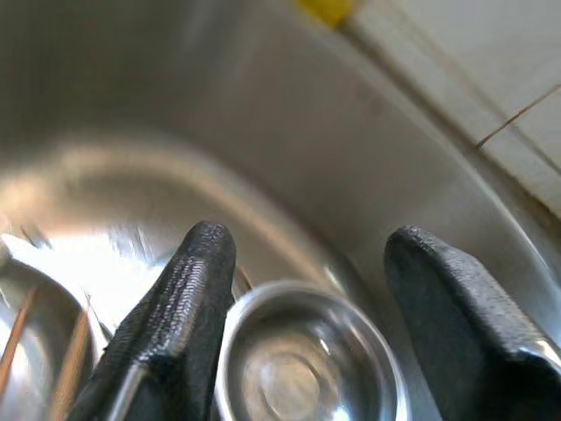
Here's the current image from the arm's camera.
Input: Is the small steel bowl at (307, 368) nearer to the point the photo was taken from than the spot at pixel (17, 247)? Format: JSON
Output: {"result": false}
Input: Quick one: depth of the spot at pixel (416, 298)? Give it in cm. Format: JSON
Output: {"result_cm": 8.3}
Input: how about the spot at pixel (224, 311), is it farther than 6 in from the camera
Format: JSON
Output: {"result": false}
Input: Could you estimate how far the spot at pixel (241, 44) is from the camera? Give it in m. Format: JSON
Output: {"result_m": 0.306}
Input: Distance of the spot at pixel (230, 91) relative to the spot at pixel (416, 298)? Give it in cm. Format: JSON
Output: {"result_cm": 29.7}
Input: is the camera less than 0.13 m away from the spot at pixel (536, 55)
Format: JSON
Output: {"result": false}
